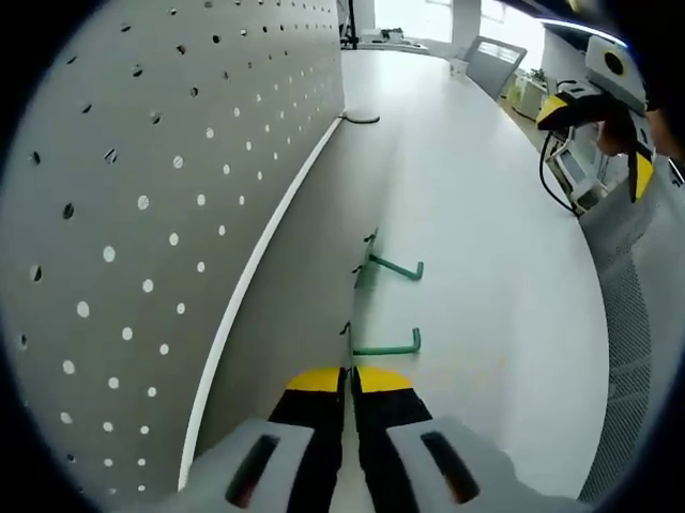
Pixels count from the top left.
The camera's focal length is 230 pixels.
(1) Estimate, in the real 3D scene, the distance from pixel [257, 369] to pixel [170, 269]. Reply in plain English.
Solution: The actual distance between pixel [257, 369] and pixel [170, 269] is close to 80 millimetres.
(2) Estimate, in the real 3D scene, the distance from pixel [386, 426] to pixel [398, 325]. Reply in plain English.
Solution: The actual distance between pixel [386, 426] and pixel [398, 325] is close to 83 millimetres.
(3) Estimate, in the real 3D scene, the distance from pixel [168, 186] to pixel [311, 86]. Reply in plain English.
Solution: The actual distance between pixel [168, 186] and pixel [311, 86] is close to 186 millimetres.
